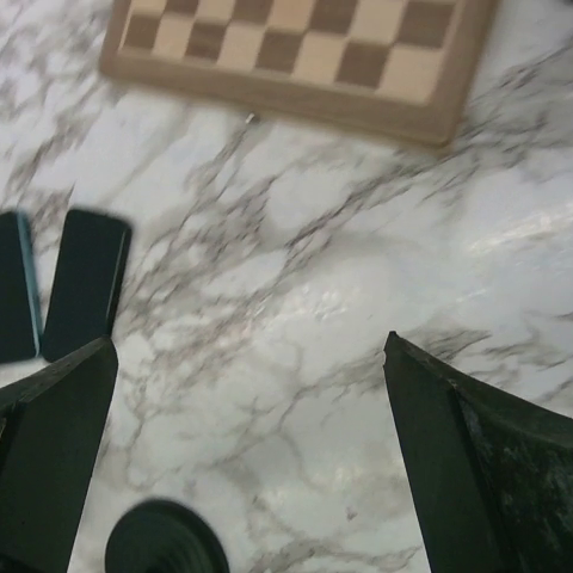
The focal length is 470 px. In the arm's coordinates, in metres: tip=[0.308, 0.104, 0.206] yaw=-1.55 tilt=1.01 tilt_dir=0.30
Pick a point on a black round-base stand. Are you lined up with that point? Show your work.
Black round-base stand: at (160, 536)
Where the gripper would land if it went straight down: (370, 336)
Error right in the image ≈ -0.167 m
Error up in the image ≈ -0.157 m
Image right, in the arm's axes = (cos(yaw), sin(yaw)) = (cos(-1.55), sin(-1.55)) = (0.021, -1.000)
Image up, in the arm's axes = (-sin(yaw), cos(yaw)) = (1.000, 0.021)
Move = error right × image right + error up × image up = -0.167 × (0.021, -1.000) + (-0.157) × (1.000, 0.021) = (-0.161, 0.164) m
New position = tip + move = (0.308, 0.104) + (-0.161, 0.164) = (0.147, 0.268) m
Length of the move = √((-0.161)² + 0.164²) = 0.230 m
Lined up (within 0.02 m)? 0.230 ≥ 0.02, so no
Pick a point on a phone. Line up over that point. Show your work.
Phone: at (96, 239)
Where the gripper would land if it went straight down: (370, 336)
Error right in the image ≈ -0.229 m
Error up in the image ≈ 0.084 m
Image right, in the arm's axes = (cos(yaw), sin(yaw)) = (cos(-1.55), sin(-1.55)) = (0.021, -1.000)
Image up, in the arm's axes = (-sin(yaw), cos(yaw)) = (1.000, 0.021)
Move = error right × image right + error up × image up = -0.229 × (0.021, -1.000) + 0.084 × (1.000, 0.021) = (0.079, 0.231) m
New position = tip + move = (0.308, 0.104) + (0.079, 0.231) = (0.387, 0.335) m
Length of the move = √(0.079² + 0.231²) = 0.244 m
Lined up already (within 0.02 m)? 0.244 ≥ 0.02, so no
